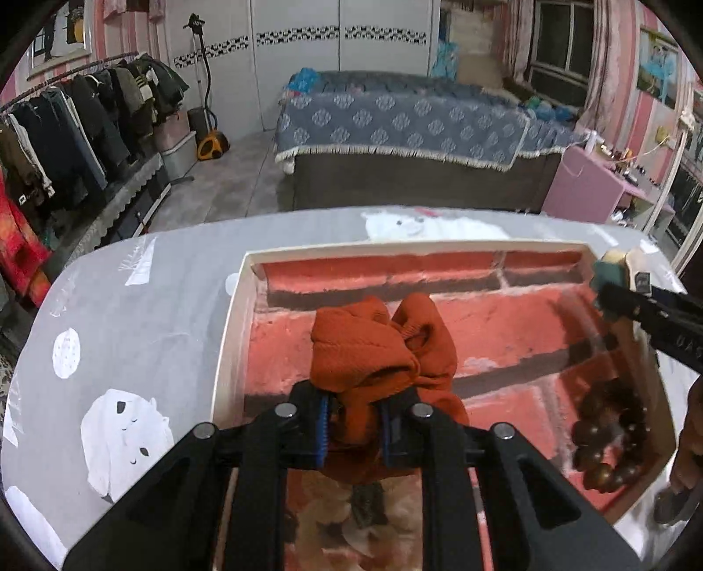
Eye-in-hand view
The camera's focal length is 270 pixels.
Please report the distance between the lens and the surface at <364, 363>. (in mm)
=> Roughly 83 mm
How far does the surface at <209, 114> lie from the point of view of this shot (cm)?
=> Roughly 212.1 cm
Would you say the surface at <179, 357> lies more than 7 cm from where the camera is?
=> Yep
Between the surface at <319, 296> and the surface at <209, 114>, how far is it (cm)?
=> Roughly 303.5 cm
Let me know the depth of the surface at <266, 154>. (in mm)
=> Roughly 2201 mm
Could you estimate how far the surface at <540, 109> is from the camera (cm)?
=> Roughly 153.3 cm
